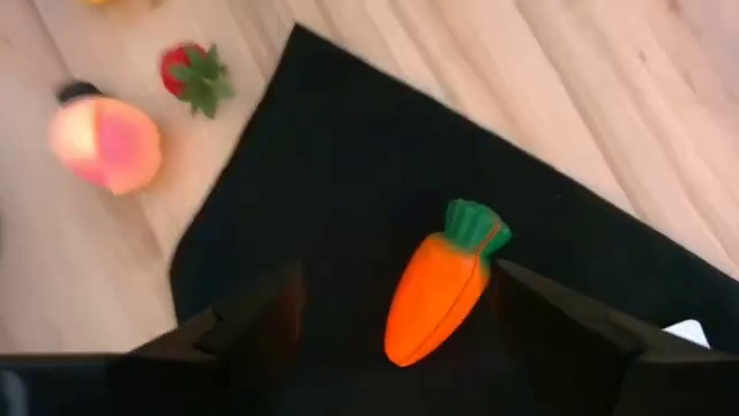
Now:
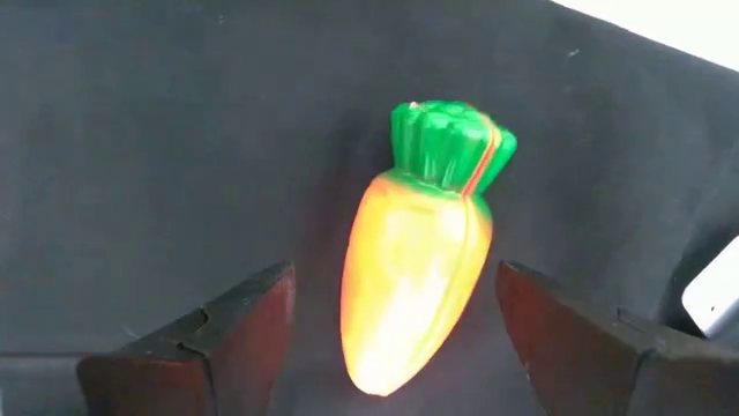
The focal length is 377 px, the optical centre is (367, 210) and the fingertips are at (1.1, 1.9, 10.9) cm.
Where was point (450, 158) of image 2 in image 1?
[473, 231]
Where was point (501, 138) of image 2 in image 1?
[501, 225]
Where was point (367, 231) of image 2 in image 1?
[417, 264]
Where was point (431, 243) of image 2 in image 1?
[453, 274]
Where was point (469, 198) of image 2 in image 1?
[479, 254]
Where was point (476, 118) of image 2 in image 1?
[491, 213]
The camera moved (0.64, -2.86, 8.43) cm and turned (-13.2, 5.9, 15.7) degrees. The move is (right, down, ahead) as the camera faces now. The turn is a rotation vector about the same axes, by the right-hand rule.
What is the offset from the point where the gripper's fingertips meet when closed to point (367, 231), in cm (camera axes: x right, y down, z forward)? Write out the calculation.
Same point in image 1: (417, 264)
Lens distortion: small
Without the rotation = (417, 264) rotated by (13.2, -5.9, -15.7) degrees = (379, 168)
Disparity in y = 168 - 231 = -63 px
Pixels from centre = 168 - 210 = -42 px
Depth = (focal length * move down - pixels from centre * move ahead) / disparity = (377 * (-2.86) - (-42) * 8.43) / (-63) = (-1078.22 - (-354.06)) / (-63) = -724.16 / (-63) = 11.5 cm
Right of the camera = (x - centre x) * depth / focal length = (367 - 367) * 11.5 / 377 = 0.0 cm
Down from the camera = (y - centre y) * depth / focal length = (231 - 210) * 11.5 / 377 = 0.6 cm
Offset = (right, down, depth) - fingertips = (0.0, 0.6, 11.5) - (1.1, 1.9, 10.9) = (-1.1, -1.3, 0.6) cm
Would closing now pinch that exact spot? maybe
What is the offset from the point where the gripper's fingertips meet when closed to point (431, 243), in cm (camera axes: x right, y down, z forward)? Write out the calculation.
Same point in image 1: (453, 274)
Lens distortion: small
Without the rotation = (453, 274) rotated by (13.2, -5.9, -15.7) degrees = (415, 167)
Disparity in y = 167 - 243 = -76 px
Pixels from centre = 167 - 210 = -43 px
Depth = (focal length * move down - pixels from centre * move ahead) / disparity = (377 * (-2.86) - (-43) * 8.43) / (-76) = (-1078.22 - (-362.49)) / (-76) = -715.73 / (-76) = 9.4 cm
Right of the camera = (x - centre x) * depth / focal length = (431 - 367) * 9.4 / 377 = 1.6 cm
Down from the camera = (y - centre y) * depth / focal length = (243 - 210) * 9.4 / 377 = 0.8 cm
Offset = (right, down, depth) - fingertips = (1.6, 0.8, 9.4) - (1.1, 1.9, 10.9) = (0.5, -1.1, -1.5) cm
Would closing now pinch that exact spot? maybe
